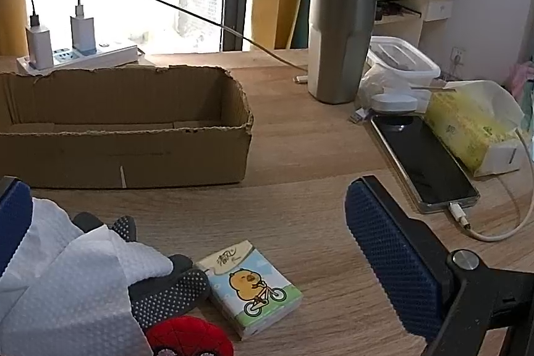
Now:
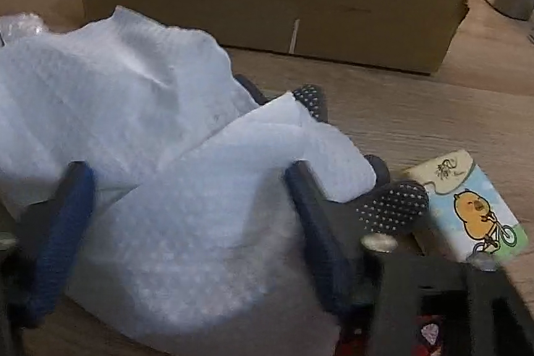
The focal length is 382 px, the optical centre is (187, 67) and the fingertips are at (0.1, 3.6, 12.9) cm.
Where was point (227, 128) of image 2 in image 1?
[66, 250]
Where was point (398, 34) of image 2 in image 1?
[200, 163]
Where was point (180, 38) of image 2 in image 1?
[36, 204]
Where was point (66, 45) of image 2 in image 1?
out of view
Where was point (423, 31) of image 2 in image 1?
[220, 156]
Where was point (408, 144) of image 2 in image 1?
[216, 240]
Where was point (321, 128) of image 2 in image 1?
[130, 245]
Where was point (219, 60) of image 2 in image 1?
[60, 215]
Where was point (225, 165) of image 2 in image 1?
[72, 269]
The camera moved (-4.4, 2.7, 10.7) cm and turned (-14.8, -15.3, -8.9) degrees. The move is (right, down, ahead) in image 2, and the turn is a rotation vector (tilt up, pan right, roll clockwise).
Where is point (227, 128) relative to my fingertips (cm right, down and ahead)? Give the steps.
Match in image 1: (66, 250)
Lens distortion: too large to triangulate
Depth by eye ~ 12.5 cm
Right of the camera = (x - centre x) * depth / focal length = (227 - 187) * 12.5 / 382 = 1.3 cm
Down from the camera = (y - centre y) * depth / focal length = (128 - 67) * 12.5 / 382 = 2.0 cm
Offset = (right, down, depth) - fingertips = (1.3, 2.0, 12.5) - (0.1, 3.6, 12.9) = (1.2, -1.6, -0.4) cm
Would the fingertips close on that exact spot? maybe
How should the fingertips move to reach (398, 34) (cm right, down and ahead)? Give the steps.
Match in image 1: (200, 163)
Lens distortion: too large to triangulate
Depth by eye ~ 21.8 cm
Right of the camera ~ 13.6 cm
Down from the camera ~ -2.1 cm
Offset = (right, down, depth) - fingertips = (13.6, -2.1, 21.8) - (0.1, 3.6, 12.9) = (13.5, -5.7, 8.9) cm
Would the fingertips close on that exact spot? no
